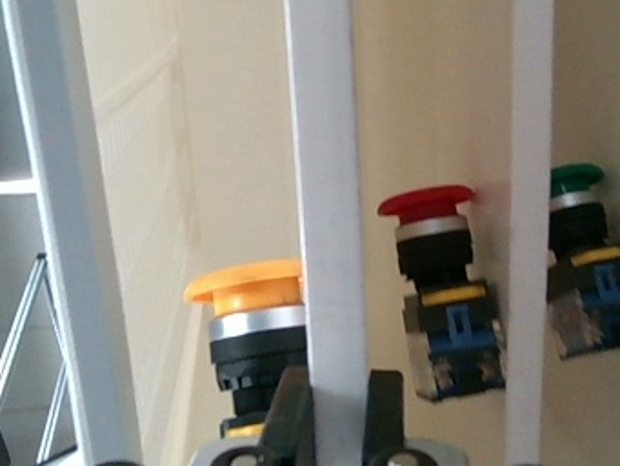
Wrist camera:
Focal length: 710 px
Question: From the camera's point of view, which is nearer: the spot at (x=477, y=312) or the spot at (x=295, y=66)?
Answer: the spot at (x=295, y=66)

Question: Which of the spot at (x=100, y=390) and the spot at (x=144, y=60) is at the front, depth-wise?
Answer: the spot at (x=100, y=390)

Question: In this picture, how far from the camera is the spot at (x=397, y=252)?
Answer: 27 cm

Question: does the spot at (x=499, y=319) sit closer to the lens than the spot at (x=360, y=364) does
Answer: no

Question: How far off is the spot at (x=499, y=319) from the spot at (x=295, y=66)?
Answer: 15 cm

